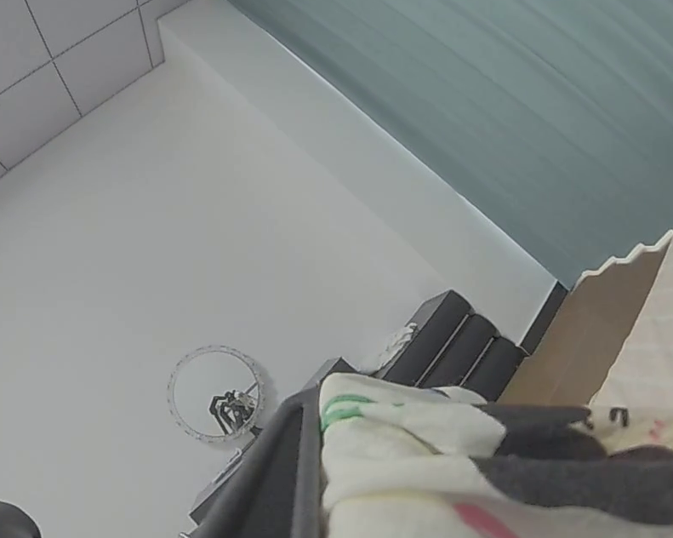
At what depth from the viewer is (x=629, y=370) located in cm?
85.0

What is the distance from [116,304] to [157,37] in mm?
1741

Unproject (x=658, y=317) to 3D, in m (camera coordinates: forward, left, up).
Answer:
(0.871, -0.705, -0.136)

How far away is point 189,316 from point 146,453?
761mm

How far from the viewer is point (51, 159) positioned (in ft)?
7.947

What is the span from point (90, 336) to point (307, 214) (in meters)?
1.421

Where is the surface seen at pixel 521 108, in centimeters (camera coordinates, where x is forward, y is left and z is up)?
(173.6, -80.9, 65.9)

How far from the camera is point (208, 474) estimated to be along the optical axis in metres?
2.204

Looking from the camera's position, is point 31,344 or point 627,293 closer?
point 627,293

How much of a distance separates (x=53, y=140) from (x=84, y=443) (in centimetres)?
184.4

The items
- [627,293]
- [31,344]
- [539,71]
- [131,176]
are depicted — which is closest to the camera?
[539,71]

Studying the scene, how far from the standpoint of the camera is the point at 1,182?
2320mm

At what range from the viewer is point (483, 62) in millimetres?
1678

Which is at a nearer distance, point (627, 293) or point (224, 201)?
point (627, 293)

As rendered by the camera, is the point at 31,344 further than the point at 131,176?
No

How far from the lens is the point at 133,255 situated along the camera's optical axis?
239.3 cm

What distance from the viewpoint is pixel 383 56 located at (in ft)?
6.598

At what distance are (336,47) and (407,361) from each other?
1.679 meters

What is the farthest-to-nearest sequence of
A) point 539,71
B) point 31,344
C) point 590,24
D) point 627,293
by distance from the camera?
point 31,344
point 627,293
point 539,71
point 590,24

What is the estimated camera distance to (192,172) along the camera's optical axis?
2567 mm

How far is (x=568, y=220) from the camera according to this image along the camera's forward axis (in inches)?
80.49

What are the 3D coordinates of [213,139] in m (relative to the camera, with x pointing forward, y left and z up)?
(2.637, 0.784, 0.802)

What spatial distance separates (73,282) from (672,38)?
2.962 meters
